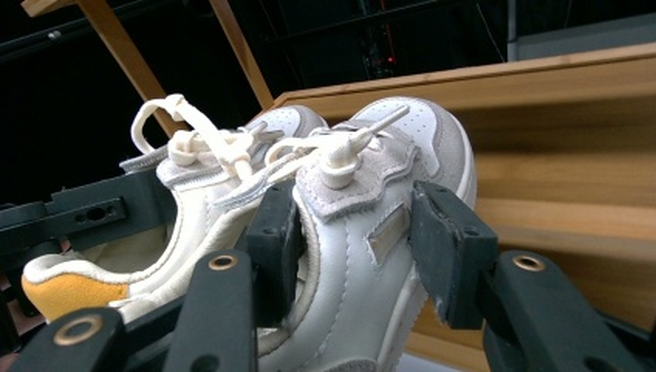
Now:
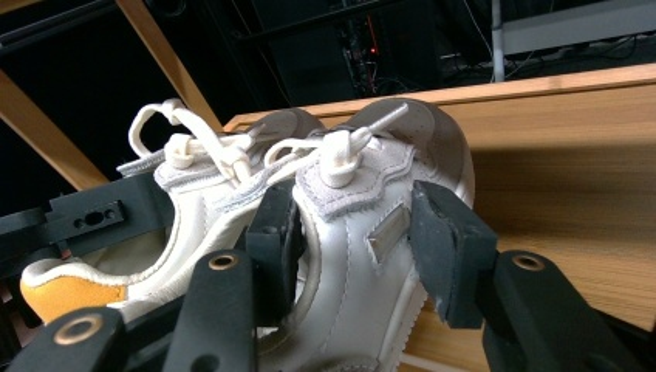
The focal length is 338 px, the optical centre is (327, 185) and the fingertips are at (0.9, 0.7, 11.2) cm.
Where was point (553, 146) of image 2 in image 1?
[560, 102]
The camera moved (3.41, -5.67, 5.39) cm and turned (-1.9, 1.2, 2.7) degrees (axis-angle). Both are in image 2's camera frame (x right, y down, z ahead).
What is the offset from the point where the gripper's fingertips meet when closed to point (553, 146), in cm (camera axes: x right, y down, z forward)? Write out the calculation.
In image 1: (560, 102)
Lens distortion: small
Corrected for the turn = (560, 102) rotated by (1.9, -1.2, -2.7) degrees = (547, 81)
Shift in y = 81 - 146 = -65 px
Pixels from centre = 81 - 185 = -104 px
Depth = (focal length * move down - pixels from centre * move ahead) / shift = (338 * (-5.67) - (-104) * 5.39) / (-65) = (-1916.46 - (-560.56)) / (-65) = -1355.9 / (-65) = 20.9 cm
Right of the camera = (x - centre x) * depth / focal length = (553 - 327) * 20.9 / 338 = 14.0 cm
Down from the camera = (y - centre y) * depth / focal length = (146 - 185) * 20.9 / 338 = -2.4 cm
From the fingertips = (right, down, depth) - fingertips = (14.0, -2.4, 20.9) - (0.9, 0.7, 11.2) = (13.1, -3.1, 9.7) cm
Is that point where the fingertips would close? no
